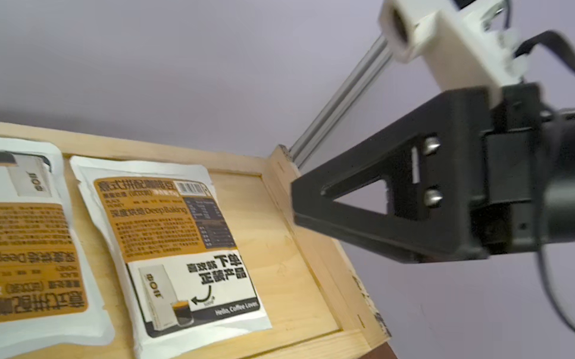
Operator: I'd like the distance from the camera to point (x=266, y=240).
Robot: 296 mm
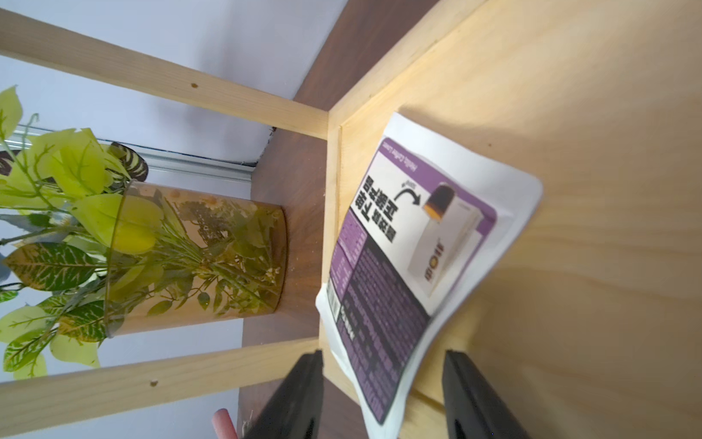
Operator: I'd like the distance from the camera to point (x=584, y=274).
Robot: 76 mm
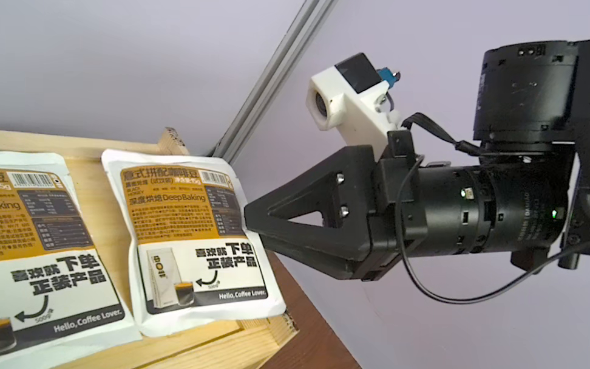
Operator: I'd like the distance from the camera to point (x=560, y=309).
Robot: 529 mm
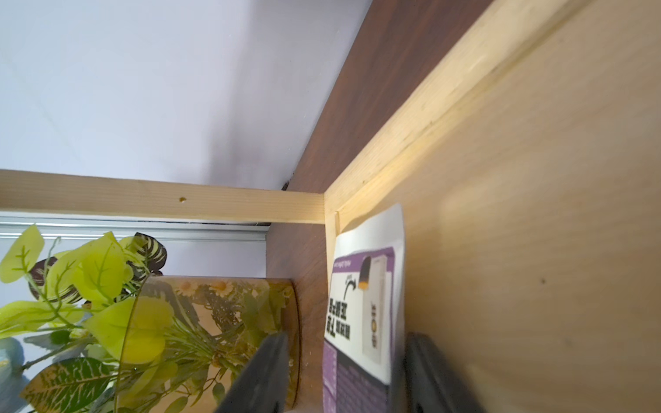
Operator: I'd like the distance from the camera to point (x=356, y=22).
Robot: 257 mm
